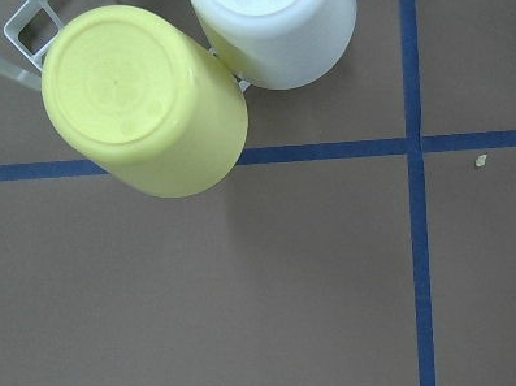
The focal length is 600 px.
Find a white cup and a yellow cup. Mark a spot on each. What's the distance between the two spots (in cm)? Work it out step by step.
White cup: pixel (273, 1), depth ≈ 21.7 cm
Yellow cup: pixel (137, 98), depth ≈ 21.7 cm
Offset in the image plane ≈ 6.0 cm
Depth offset = 21.7 - 21.7 = 0.0 cm
Distance = √(offset in the image plane² + depth offset²) = √(6.0² + 0.0²) = 6.0 cm
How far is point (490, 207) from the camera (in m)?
0.367
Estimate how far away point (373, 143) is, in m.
0.369
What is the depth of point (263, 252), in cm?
37.5
